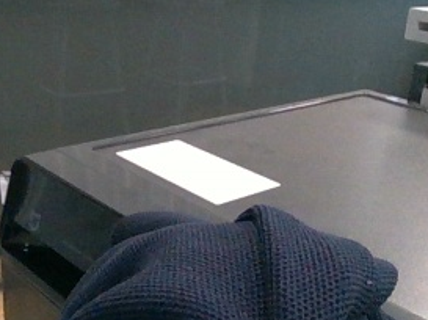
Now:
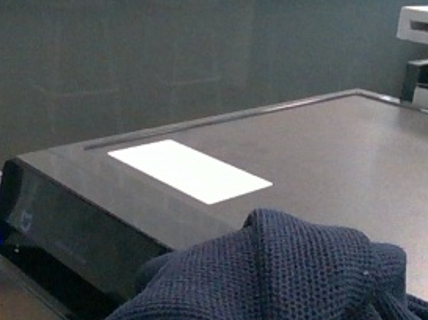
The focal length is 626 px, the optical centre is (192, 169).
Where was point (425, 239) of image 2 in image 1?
out of view
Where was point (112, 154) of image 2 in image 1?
[120, 154]
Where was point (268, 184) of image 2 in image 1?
[276, 184]
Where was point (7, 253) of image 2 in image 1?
[15, 252]
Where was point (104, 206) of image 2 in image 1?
[112, 205]
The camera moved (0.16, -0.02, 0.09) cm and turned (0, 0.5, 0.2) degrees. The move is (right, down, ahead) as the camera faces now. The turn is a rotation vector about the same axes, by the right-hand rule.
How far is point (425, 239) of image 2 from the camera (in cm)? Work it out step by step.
Same point in image 1: out of view, so can't triangulate
Depth by eye ≈ 43.6 cm
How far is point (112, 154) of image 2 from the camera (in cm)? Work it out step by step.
Same point in image 1: (120, 154)
Lens distortion: small
Without the rotation = (120, 154) rotated by (0, -0.5, -0.2) degrees = (114, 154)
Disparity in x = 114 - 112 = 2 px, too small to triangulate
Depth by eye ≈ 54.0 cm
